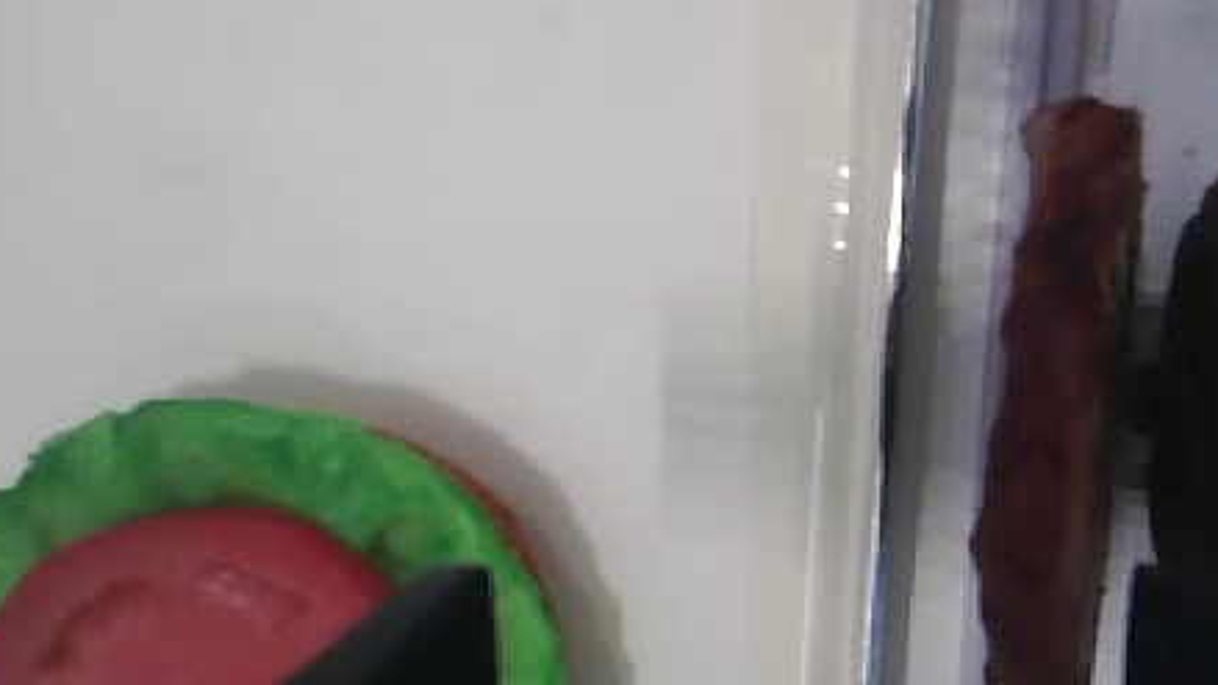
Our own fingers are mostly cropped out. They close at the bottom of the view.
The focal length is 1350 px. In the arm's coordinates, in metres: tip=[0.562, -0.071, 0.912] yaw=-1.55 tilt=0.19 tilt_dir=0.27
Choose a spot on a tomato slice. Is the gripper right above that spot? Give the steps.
Tomato slice: at (153, 628)
Where the gripper would land: (837, 379)
Offset right in the picture ≈ -0.112 m
Offset up in the picture ≈ -0.038 m
Picture right, in the arm's axes = (cos(yaw), sin(yaw)) = (cos(-1.55), sin(-1.55)) = (0.021, -1.000)
Picture up, in the arm's axes = (-sin(yaw), cos(yaw)) = (1.000, 0.021)
Move = offset right * picture right + offset up * picture up = -0.112 * (0.021, -1.000) + (-0.038) * (1.000, 0.021) = (-0.040, 0.111) m
New position = tip + move = (0.562, -0.071) + (-0.040, 0.111) = (0.522, 0.040) m
Length of the move = sqrt((-0.040)^2 + 0.111^2) = 0.118 m
Lined up (within 0.02 m)? 0.118 >= 0.02, so no
